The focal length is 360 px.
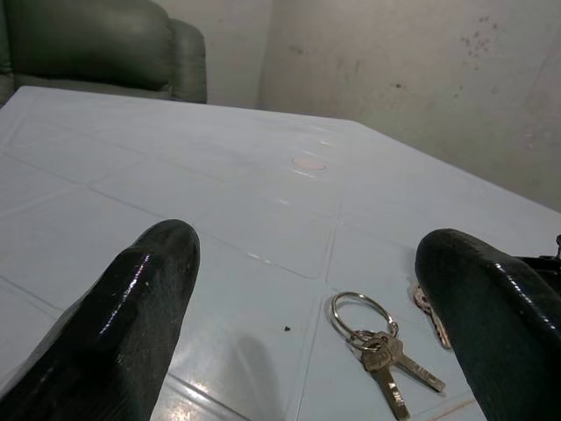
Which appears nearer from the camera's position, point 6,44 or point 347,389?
point 347,389

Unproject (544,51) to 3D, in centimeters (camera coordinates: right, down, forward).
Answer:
(59.4, -36.4, 82.4)

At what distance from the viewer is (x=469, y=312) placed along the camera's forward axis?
0.261 feet

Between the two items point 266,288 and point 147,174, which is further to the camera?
point 147,174

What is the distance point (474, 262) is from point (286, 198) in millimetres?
310

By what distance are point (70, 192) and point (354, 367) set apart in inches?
10.56

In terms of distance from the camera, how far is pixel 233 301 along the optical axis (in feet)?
0.71

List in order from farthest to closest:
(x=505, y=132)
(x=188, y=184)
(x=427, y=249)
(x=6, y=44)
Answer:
(x=6, y=44) > (x=505, y=132) > (x=188, y=184) > (x=427, y=249)

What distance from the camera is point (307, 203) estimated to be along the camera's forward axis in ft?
1.25

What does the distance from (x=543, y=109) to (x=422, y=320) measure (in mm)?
833

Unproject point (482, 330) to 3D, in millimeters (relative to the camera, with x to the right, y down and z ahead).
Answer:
(41, 26, 75)

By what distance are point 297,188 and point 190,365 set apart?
0.28m

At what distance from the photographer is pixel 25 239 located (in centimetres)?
23.2

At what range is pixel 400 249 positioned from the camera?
0.32m

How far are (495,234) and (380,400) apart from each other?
12.26 inches

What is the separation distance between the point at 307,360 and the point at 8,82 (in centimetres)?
144.6

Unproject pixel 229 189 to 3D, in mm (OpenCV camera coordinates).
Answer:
(-61, -20, 374)

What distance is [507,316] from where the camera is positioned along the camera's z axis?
0.220 ft

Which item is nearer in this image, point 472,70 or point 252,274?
point 252,274

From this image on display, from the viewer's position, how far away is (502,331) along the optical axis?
0.07 m

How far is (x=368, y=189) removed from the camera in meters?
0.47

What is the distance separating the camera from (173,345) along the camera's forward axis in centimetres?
8.5

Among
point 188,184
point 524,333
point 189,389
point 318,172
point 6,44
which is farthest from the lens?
point 6,44
